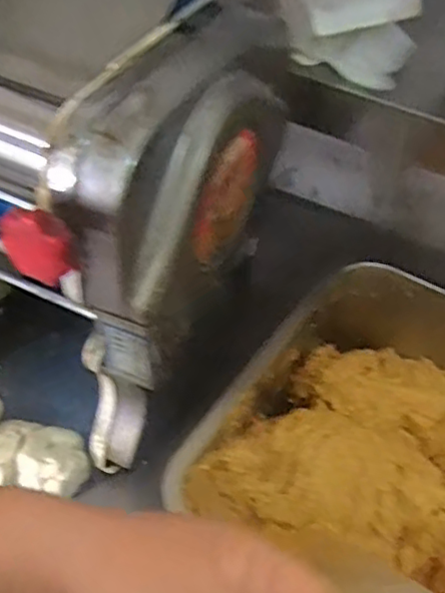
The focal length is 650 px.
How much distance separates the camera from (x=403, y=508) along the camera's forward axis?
528 millimetres

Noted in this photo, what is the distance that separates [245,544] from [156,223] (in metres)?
0.226

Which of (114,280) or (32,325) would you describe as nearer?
(114,280)

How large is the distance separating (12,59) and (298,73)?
23.1 cm

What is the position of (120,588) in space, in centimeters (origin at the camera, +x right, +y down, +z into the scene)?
(-3.8, 11.0, 22.9)

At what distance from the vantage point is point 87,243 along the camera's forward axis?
0.399 meters

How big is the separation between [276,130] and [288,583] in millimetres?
376

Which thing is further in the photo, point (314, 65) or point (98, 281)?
point (314, 65)

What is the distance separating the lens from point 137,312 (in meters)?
0.423

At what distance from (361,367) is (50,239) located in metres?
0.338

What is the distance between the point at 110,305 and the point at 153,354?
0.048 metres

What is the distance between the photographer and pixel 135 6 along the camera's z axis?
58.2 centimetres

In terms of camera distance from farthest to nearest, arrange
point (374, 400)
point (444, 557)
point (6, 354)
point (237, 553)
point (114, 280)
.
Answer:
1. point (6, 354)
2. point (374, 400)
3. point (444, 557)
4. point (114, 280)
5. point (237, 553)

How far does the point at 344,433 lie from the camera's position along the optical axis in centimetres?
55.7

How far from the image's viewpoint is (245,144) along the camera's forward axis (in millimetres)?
469

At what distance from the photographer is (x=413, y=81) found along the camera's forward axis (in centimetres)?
64.2

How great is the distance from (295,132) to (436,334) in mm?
380

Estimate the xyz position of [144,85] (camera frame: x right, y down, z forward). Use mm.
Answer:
(-46, -118, 404)

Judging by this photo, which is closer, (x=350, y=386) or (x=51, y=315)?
(x=350, y=386)

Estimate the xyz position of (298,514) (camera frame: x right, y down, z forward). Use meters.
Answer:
(0.062, 0.178, 0.514)

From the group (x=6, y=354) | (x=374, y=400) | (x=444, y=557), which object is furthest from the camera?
(x=6, y=354)

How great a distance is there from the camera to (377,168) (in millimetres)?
905

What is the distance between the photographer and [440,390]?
0.582 m
